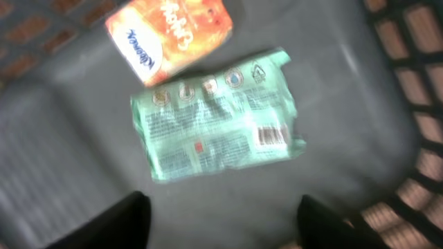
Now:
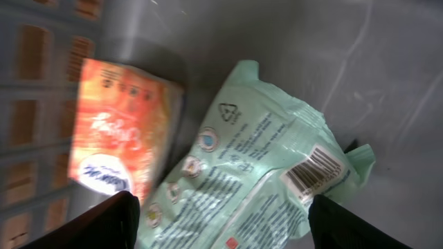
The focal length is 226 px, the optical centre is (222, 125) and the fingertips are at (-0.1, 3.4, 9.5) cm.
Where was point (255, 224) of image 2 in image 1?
[222, 144]
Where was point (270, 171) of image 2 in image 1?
[252, 121]
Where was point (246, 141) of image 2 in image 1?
[256, 96]
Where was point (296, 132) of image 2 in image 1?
[282, 110]
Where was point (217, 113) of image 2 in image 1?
[250, 68]
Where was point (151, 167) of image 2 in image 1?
[179, 66]
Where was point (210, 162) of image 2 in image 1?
[223, 92]
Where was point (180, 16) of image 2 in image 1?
out of view
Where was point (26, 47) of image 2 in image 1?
out of view
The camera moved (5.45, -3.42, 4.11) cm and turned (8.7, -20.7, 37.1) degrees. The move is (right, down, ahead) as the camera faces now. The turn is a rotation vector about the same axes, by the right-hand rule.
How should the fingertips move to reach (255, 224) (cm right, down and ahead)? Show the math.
In image 1: (222, 144)
Lens distortion: small
Without the rotation = (222, 144) rotated by (-8.7, 20.7, -37.1) degrees = (327, 148)
Disparity in y = 148 - 224 = -76 px
Pixels from centre = 148 - 125 = 23 px
Depth = (focal length * move down - pixels from centre * move ahead) / disparity = (226 * (-3.42) - 23 * 4.11) / (-76) = (-772.92 - 94.53) / (-76) = -867.45 / (-76) = 11.4 cm
Right of the camera = (x - centre x) * depth / focal length = (255 - 222) * 11.4 / 226 = 1.7 cm
Down from the camera = (y - centre y) * depth / focal length = (224 - 125) * 11.4 / 226 = 5.0 cm
From the fingertips = (right, down, depth) - fingertips = (1.7, 5.0, 11.4) - (-0.1, 3.4, 9.5) = (1.8, 1.6, 1.9) cm
Between the fingers? no
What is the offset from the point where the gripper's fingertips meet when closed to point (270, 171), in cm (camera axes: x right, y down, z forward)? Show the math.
In image 1: (252, 121)
Lens distortion: small
Without the rotation = (252, 121) rotated by (-8.7, 20.7, -37.1) degrees = (339, 108)
Disparity in x = 339 - 270 = 69 px
Pixels from centre = 339 - 222 = 117 px
Depth = (focal length * move right - pixels from centre * move ahead) / disparity = (226 * 5.45 - 117 * 4.11) / 69 = (1231.7 - 480.87) / 69 = 750.83 / 69 = 10.9 cm
Right of the camera = (x - centre x) * depth / focal length = (270 - 222) * 10.9 / 226 = 2.3 cm
Down from the camera = (y - centre y) * depth / focal length = (171 - 125) * 10.9 / 226 = 2.2 cm
From the fingertips = (right, down, depth) - fingertips = (2.3, 2.2, 10.9) - (-0.1, 3.4, 9.5) = (2.4, -1.2, 1.4) cm
Between the fingers? no
